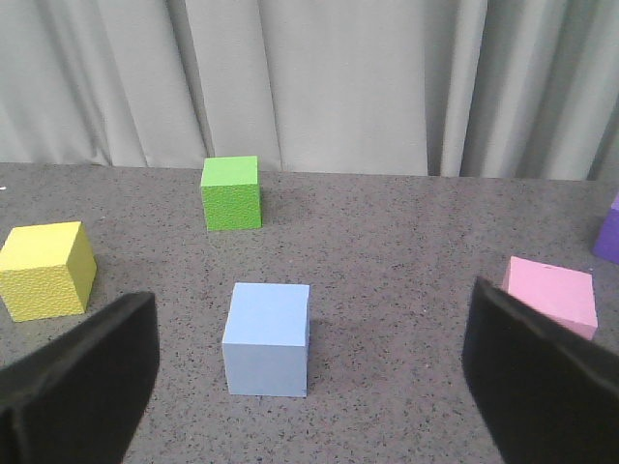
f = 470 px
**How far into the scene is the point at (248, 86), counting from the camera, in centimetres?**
57.1 centimetres.

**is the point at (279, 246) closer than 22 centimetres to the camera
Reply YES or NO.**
NO.

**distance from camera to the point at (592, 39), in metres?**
0.548 metres.

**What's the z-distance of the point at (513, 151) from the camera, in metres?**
0.631 metres.

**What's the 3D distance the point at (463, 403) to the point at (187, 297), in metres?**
0.259 metres.

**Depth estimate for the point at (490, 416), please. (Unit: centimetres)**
9.4 centimetres.

